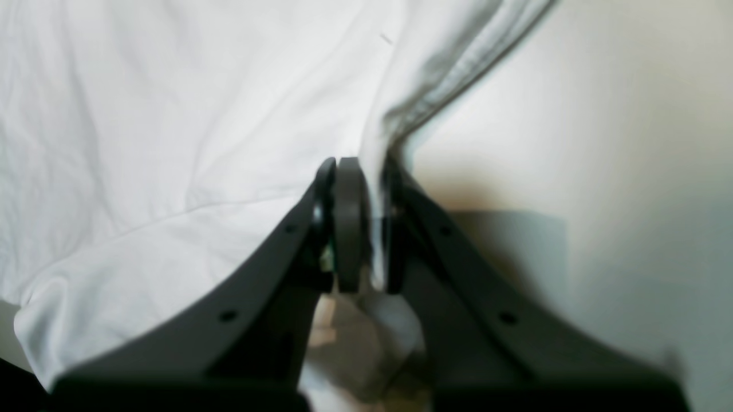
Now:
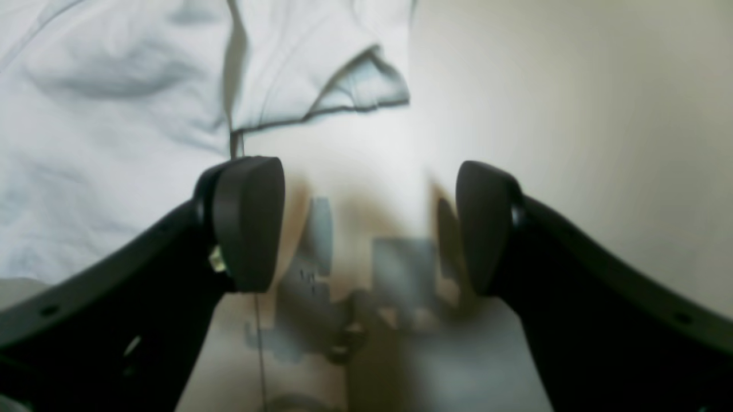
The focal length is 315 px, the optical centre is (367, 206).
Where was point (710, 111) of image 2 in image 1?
out of view
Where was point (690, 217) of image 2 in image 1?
out of view
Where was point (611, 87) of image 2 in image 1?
out of view
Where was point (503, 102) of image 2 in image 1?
out of view
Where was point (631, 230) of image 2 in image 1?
out of view
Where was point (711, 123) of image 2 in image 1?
out of view
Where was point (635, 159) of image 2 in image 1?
out of view
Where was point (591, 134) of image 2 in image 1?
out of view
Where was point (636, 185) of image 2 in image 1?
out of view
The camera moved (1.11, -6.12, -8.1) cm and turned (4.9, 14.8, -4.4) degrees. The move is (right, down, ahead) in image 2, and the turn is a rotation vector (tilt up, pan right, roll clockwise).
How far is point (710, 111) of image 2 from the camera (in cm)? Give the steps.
Same point in image 1: out of view, so can't triangulate
Depth by eye ≈ 17.7 cm
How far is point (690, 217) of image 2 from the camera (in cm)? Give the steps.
Same point in image 1: out of view, so can't triangulate
Depth by eye ≈ 18.3 cm
